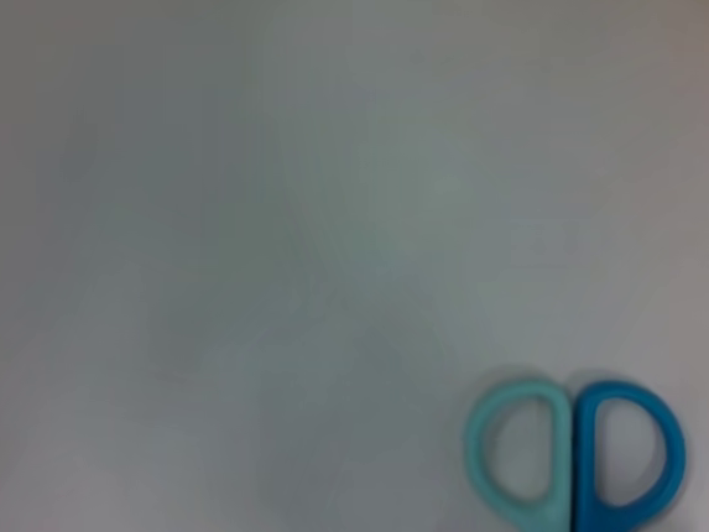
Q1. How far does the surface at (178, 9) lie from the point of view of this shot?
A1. Somewhere near 8 inches.

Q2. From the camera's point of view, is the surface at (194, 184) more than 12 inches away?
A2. no

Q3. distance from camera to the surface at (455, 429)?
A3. It's 8 inches away.

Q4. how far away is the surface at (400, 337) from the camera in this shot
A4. About 8 inches from the camera.

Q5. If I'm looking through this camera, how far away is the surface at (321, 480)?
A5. Somewhere near 8 inches.

